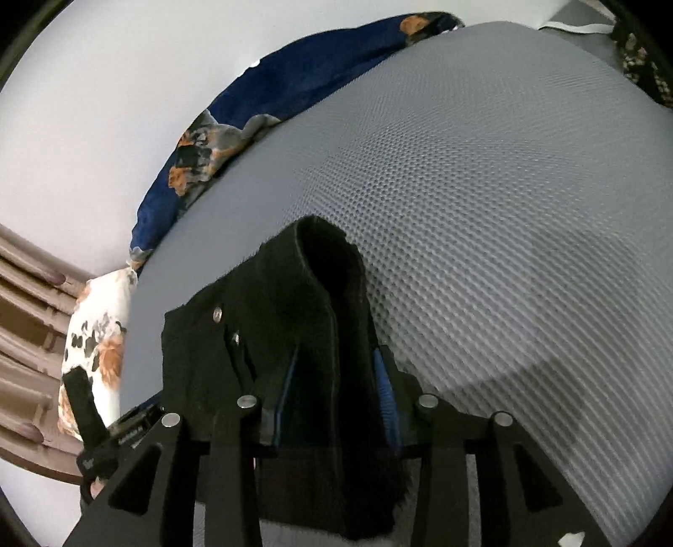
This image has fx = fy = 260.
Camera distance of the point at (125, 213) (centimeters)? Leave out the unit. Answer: 59.9
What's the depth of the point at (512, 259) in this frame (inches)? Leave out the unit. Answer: 4.9
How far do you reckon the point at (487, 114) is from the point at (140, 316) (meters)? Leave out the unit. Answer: 0.743
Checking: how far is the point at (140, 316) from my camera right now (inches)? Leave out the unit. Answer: 20.1
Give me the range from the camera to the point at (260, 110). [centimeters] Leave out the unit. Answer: 34.9
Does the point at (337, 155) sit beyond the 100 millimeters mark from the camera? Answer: yes
